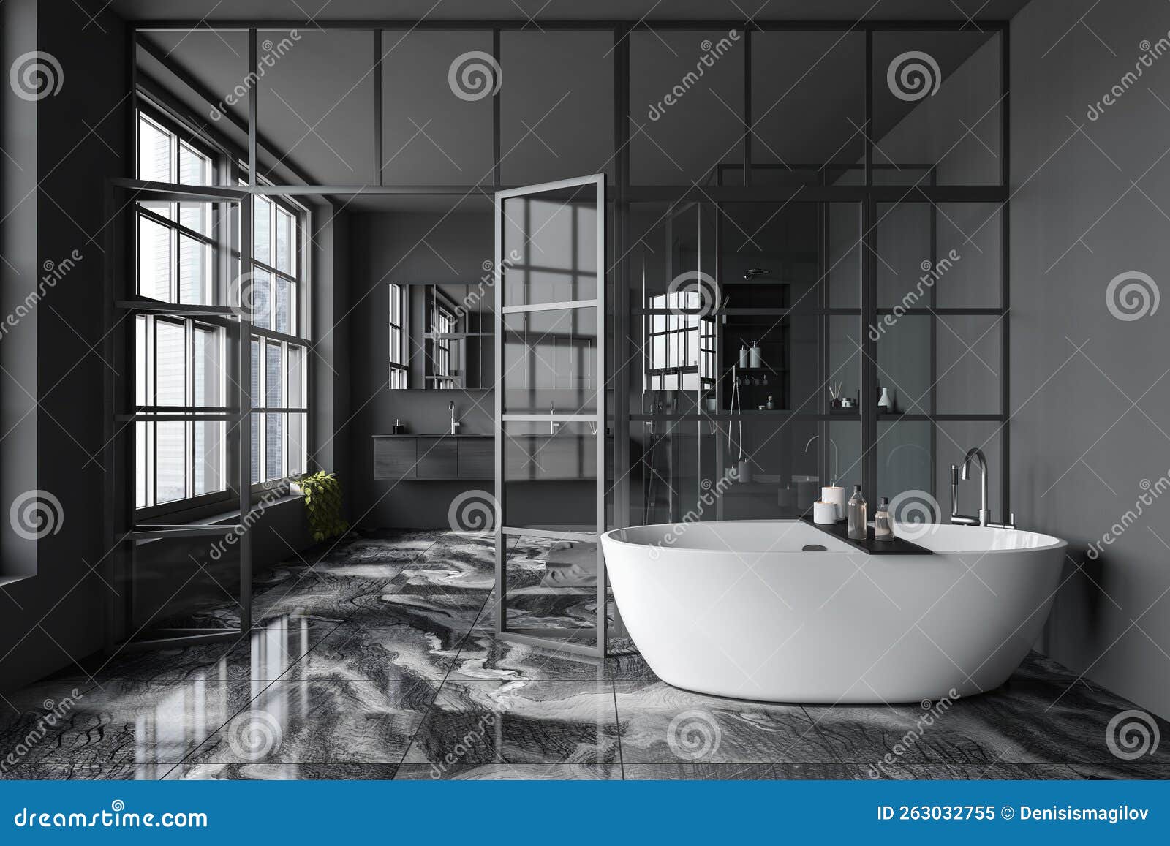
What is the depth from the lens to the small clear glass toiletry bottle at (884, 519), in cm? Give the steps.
Edges: (881, 497), (887, 540)
Physical size across the view: about 16.4 cm
Size in the image = sqrt((887 - 881)^2 + (540 - 497)^2) = 43 px
Focal length: about 880 px
Distance = focal length * physical size / size in the image = 880 * 16.4 / 43 = 335.6 cm
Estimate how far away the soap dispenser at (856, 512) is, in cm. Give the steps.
Edges: (857, 485), (856, 539)
Physical size across the view: about 21.5 cm
Size in the image = sqrt((857 - 856)^2 + (539 - 485)^2) = 54 px
Distance = focal length * physical size / size in the image = 880 * 21.5 / 54 = 350.4 cm
